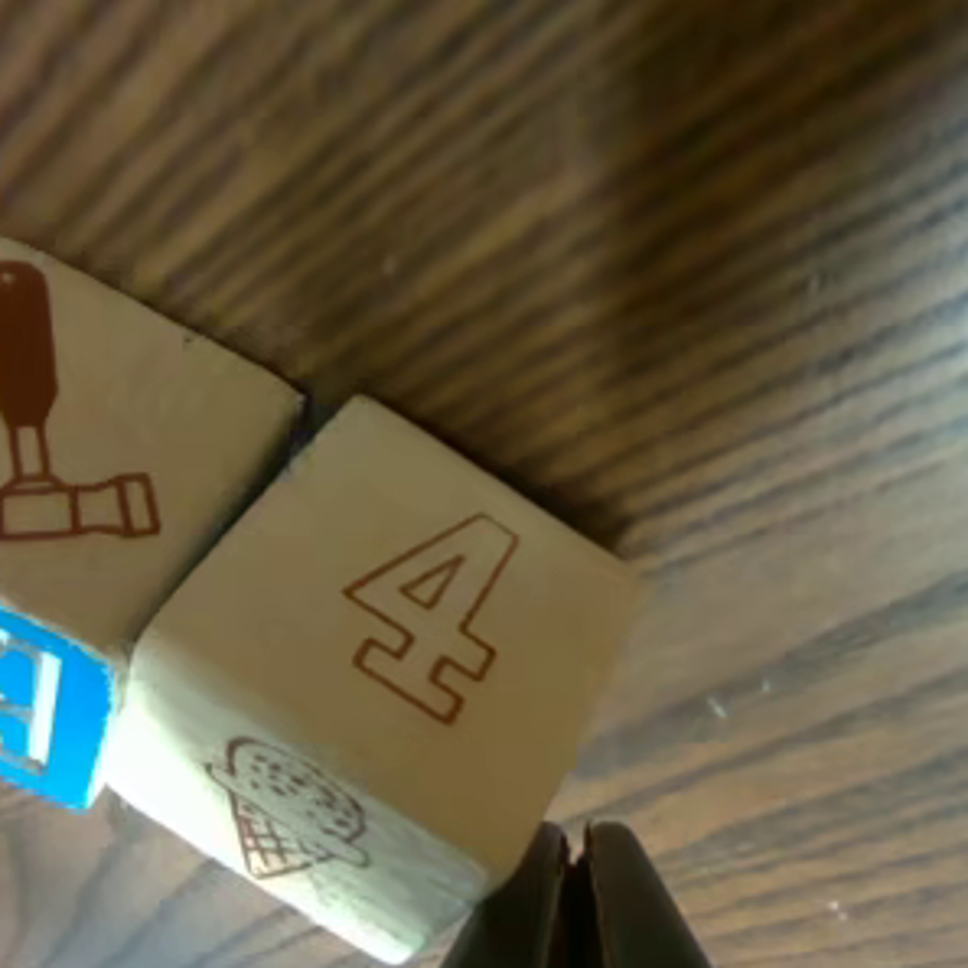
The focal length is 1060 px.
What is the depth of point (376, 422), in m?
0.092
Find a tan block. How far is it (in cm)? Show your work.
Pixel: (386, 640)
Opposite edges: (248, 875), (500, 487)
Size in the image = √((500 − 248)² + (875 − 487)²) = 463 px
Real size ≈ 4.0 cm
Distance = focal length × real size / size in the image = 1060 × 4.0 / 463 = 9.2 cm
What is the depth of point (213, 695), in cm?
7.8
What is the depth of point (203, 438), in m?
0.089
